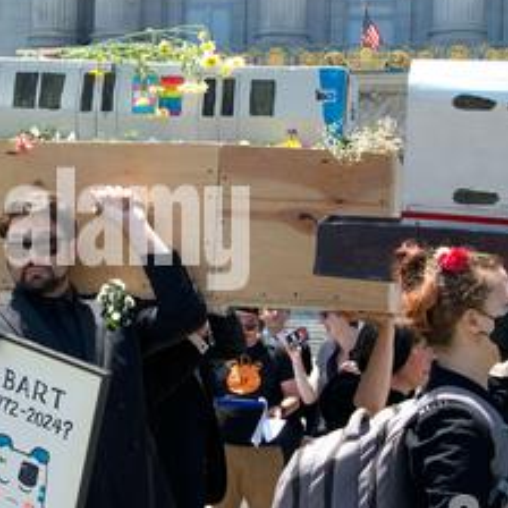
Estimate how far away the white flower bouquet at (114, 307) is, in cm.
503.9
